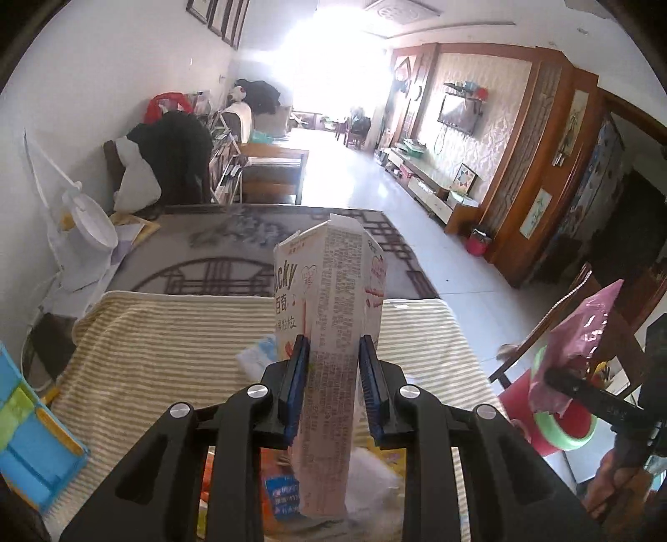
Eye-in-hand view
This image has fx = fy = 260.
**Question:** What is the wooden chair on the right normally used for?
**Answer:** It is normally used for sitting on.

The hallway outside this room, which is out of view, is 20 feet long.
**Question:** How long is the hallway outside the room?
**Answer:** The hallway is 20 feet long.

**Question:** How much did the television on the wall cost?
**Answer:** I can't tell its price from the photo.

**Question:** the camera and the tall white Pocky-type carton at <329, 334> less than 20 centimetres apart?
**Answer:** yes

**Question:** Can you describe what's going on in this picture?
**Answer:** Black gripper jaws hold a tall printed carton above a table with a striped cloth, in a bright, cluttered living room where a hand on the right holds another black tool with a shiny pink wrapper.

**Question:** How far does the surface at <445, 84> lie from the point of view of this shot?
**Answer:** roughly 232 centimetres

